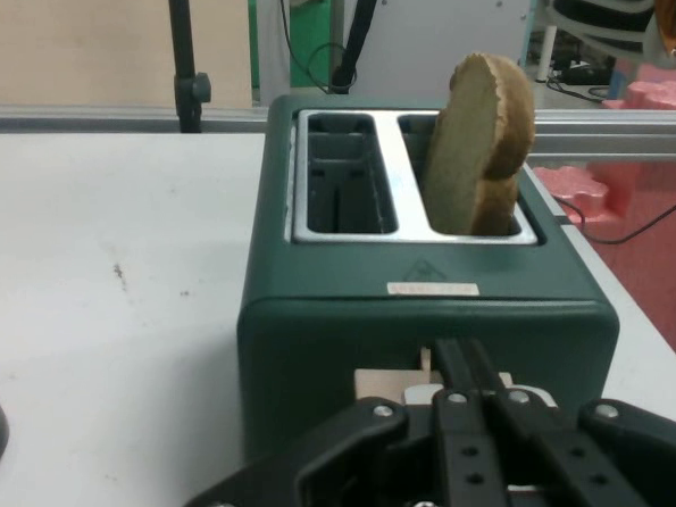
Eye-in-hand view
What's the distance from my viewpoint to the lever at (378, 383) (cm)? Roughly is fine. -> Roughly 21 centimeters.
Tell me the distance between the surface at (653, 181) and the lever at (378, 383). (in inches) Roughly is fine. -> ~39 inches
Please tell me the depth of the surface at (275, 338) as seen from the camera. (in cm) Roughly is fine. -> I'd estimate 22 centimeters.
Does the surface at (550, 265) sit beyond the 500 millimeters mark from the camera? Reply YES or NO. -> NO
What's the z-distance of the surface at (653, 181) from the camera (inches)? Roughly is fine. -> 42 inches from the camera.
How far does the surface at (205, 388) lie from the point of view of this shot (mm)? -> The camera is 411 millimeters from the surface at (205, 388).
